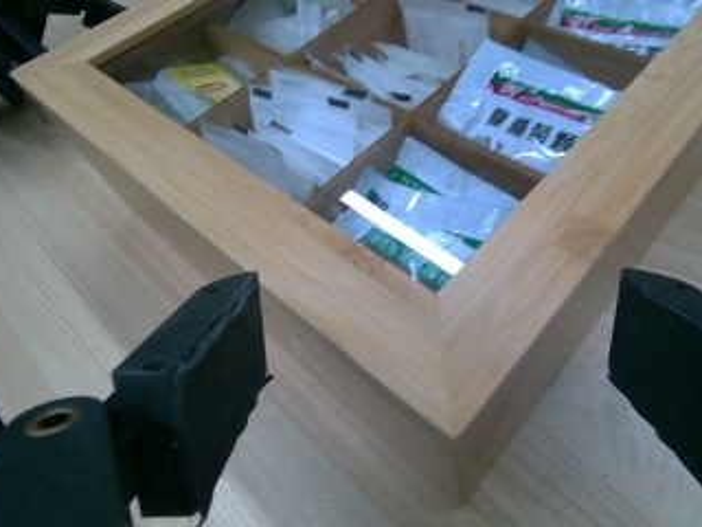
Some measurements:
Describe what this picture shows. A wooden box divided into compartments holds many small packets and sits on a pale surface, with black gripper fingers in the foreground.
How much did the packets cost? Can't tell from the photo
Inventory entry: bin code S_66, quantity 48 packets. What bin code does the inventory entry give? The bin code is S_66.
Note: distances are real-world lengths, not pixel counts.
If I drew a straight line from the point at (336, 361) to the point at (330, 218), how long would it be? Roughly 5.4 centimetres.
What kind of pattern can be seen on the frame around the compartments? Wood grain
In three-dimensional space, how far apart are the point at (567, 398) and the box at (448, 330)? Roughly 9.7 centimetres.
